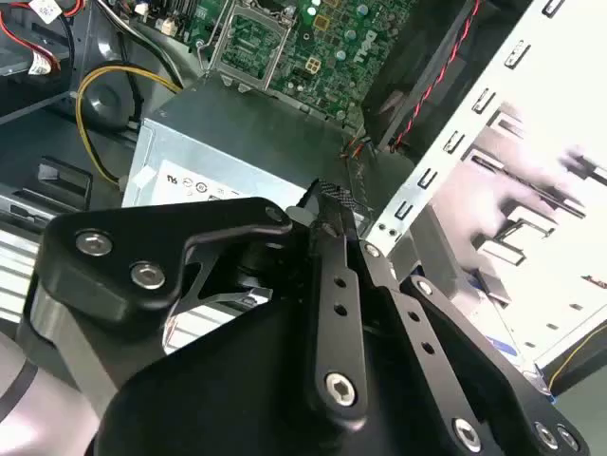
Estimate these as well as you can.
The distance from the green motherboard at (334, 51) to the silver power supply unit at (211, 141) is 6.0 inches.
